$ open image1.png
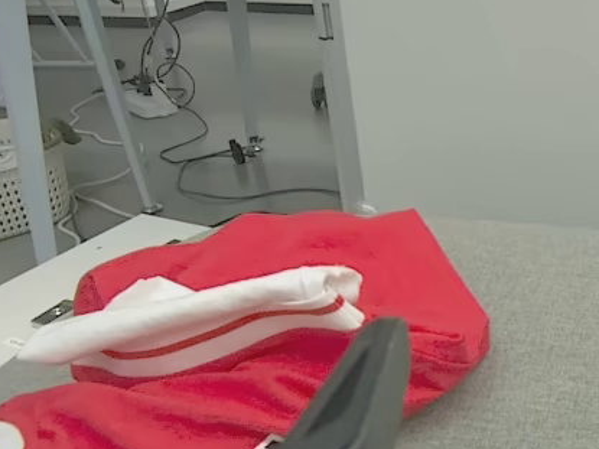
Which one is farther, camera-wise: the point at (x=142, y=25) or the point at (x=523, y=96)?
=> The point at (x=142, y=25) is further.
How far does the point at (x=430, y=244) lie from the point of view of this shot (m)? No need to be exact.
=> Around 0.36 m.
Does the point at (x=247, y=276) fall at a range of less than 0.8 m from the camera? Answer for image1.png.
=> yes
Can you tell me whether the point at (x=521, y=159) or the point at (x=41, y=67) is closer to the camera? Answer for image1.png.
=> That's the point at (x=521, y=159).
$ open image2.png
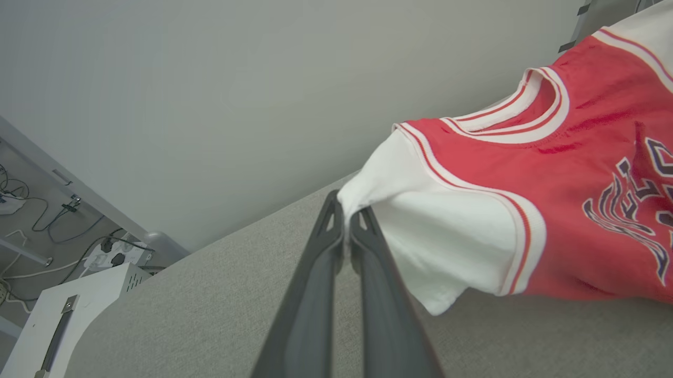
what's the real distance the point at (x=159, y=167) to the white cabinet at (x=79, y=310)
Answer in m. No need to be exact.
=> Estimated: 0.41 m.
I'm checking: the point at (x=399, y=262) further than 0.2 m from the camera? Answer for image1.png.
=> yes
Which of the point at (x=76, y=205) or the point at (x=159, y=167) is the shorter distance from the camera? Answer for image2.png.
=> The point at (x=159, y=167) is closer.
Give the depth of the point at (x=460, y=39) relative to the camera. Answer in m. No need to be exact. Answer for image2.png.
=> About 0.53 m.
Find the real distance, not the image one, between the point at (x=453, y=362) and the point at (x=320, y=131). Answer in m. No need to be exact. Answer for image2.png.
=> About 0.45 m.
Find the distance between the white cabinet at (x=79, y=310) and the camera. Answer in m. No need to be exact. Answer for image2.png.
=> Its depth is about 0.54 m.
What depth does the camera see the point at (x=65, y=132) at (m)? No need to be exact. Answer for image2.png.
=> 0.38 m or so.
